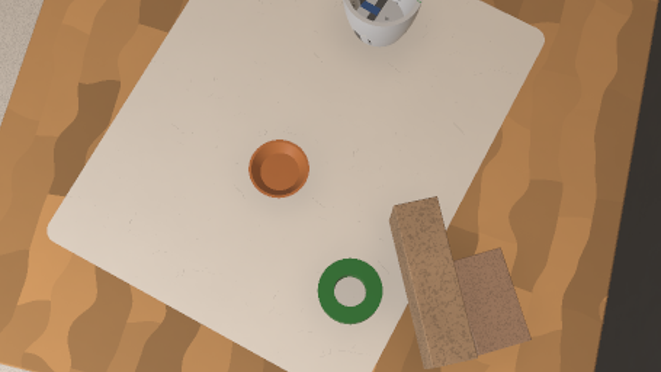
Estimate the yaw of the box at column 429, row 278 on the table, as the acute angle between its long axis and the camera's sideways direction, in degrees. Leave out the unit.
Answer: 78
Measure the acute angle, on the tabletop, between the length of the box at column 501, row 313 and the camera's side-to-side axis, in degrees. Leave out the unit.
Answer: 74
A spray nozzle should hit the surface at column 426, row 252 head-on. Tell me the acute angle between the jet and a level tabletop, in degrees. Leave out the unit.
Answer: 90
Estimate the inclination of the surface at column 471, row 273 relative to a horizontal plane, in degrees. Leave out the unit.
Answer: 0
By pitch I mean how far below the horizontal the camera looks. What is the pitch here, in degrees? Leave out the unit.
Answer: 74
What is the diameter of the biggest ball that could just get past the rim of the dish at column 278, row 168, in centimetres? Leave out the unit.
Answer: 6
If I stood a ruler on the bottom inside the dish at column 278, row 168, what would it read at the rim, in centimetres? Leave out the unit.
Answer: 1
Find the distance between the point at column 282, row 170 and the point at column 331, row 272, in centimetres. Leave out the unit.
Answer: 12
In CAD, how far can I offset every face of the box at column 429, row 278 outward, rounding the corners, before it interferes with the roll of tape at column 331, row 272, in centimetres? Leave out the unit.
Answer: 2
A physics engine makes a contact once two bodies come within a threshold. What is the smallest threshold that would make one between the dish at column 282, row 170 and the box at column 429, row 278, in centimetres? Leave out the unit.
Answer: 9
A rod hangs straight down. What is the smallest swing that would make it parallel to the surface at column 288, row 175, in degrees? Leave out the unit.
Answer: 89
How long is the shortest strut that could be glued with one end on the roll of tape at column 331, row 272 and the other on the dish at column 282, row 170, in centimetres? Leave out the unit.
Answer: 8
